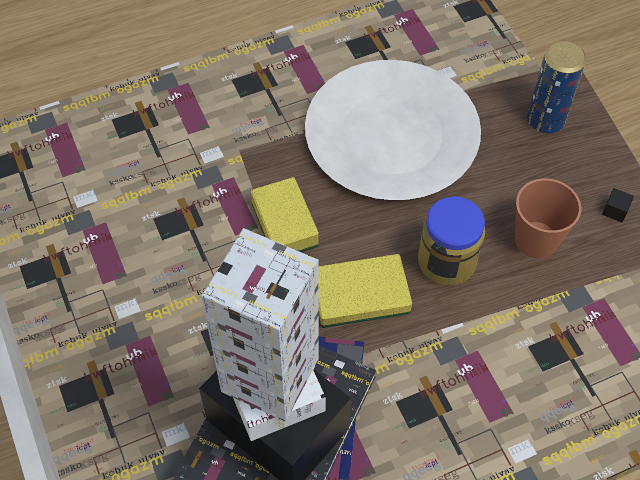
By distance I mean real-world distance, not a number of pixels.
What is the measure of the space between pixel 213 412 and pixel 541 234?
448mm

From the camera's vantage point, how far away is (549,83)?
1299 mm

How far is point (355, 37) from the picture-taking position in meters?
1.475

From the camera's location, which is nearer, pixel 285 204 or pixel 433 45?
pixel 285 204

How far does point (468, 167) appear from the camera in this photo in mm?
1333

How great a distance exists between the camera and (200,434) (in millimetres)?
1107

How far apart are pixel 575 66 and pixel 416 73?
0.238 metres

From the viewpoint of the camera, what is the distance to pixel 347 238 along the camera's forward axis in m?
1.296

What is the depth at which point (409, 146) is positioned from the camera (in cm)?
136.7

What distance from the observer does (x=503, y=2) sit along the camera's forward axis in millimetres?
2702

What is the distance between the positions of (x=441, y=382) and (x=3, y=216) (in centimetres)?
60.1

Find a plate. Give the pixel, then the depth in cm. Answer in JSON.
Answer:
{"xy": [392, 129], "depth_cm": 138.2}

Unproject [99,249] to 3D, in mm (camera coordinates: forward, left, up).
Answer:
(1288, 281, -12)

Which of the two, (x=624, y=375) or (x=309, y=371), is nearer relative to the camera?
(x=309, y=371)

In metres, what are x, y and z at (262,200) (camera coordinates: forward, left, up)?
(1.285, 0.073, 0.050)

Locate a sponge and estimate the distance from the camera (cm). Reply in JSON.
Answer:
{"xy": [285, 215], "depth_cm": 127.4}

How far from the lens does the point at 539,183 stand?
124.8 cm

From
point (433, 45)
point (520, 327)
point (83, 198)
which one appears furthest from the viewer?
point (433, 45)

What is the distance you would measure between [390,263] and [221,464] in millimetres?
327
